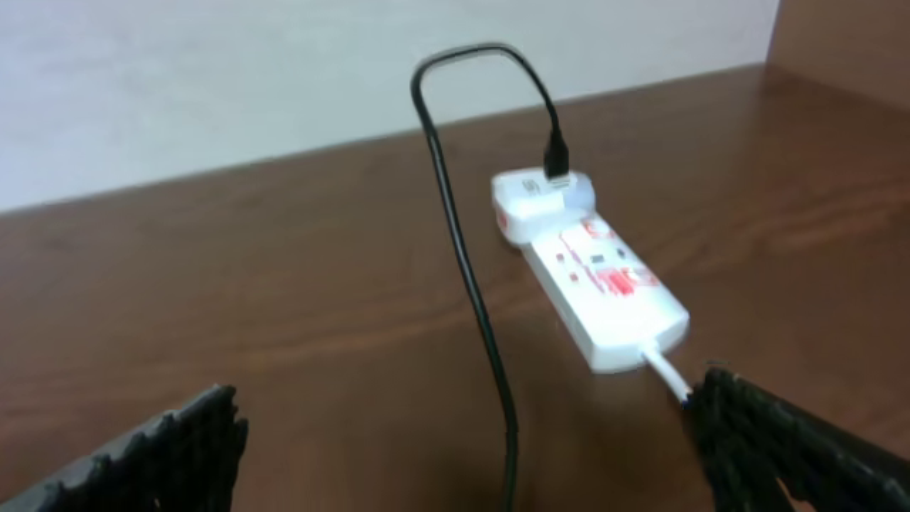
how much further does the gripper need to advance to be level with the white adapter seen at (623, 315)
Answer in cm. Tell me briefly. Close to 15.8 centimeters.
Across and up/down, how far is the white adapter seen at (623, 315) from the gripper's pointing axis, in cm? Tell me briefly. Move 9.9 centimeters to the right and 7.2 centimeters down.
